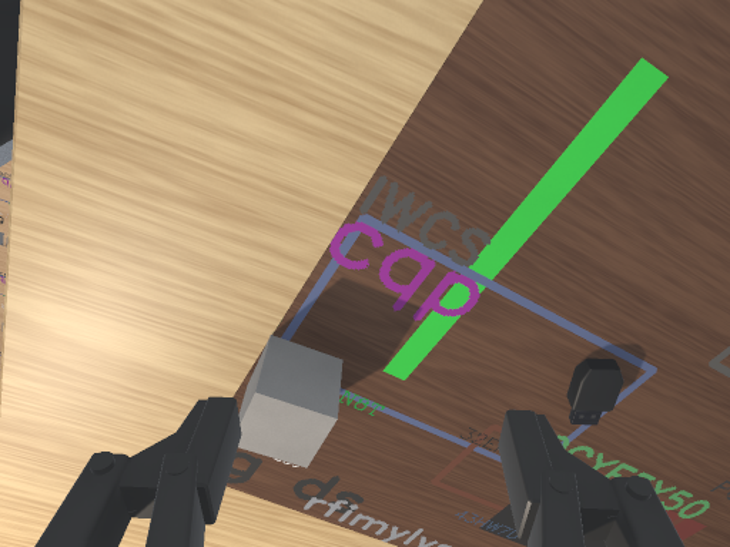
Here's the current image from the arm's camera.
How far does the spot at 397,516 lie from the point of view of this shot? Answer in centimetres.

The spot at 397,516 sits about 29.8 centimetres away.

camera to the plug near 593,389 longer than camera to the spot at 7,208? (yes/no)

no

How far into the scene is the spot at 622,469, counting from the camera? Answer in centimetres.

Roughly 27.1 centimetres from the viewpoint.

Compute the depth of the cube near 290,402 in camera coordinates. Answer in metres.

Roughly 0.203 metres.

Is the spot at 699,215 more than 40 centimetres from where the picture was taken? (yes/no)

no

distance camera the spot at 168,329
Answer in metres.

Approximately 0.228 metres.

